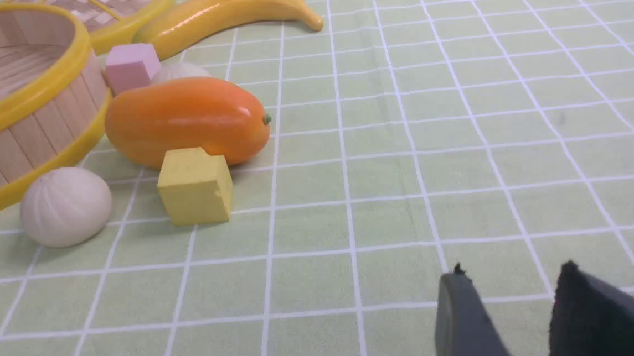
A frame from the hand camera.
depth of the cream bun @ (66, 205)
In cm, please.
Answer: approximately 29.0 centimetres
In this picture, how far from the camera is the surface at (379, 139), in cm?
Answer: approximately 35.4 centimetres
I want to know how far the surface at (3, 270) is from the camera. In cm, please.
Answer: approximately 29.8 centimetres
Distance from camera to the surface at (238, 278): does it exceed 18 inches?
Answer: no
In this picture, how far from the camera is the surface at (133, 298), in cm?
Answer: approximately 27.2 centimetres
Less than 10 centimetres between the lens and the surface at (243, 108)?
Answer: no
